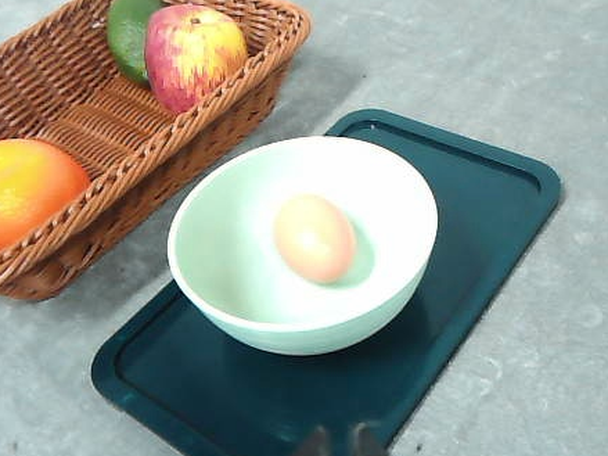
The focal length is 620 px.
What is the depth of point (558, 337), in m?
0.33
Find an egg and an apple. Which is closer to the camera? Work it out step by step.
Egg: at (315, 237), depth ~ 33.2 cm
Apple: at (194, 46), depth ~ 40.0 cm
Compare the depths: 33.2 < 40.0
Closer: egg
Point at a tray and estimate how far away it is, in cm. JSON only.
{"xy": [231, 404], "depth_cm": 31.9}
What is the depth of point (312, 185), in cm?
35.8
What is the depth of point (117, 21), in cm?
45.7
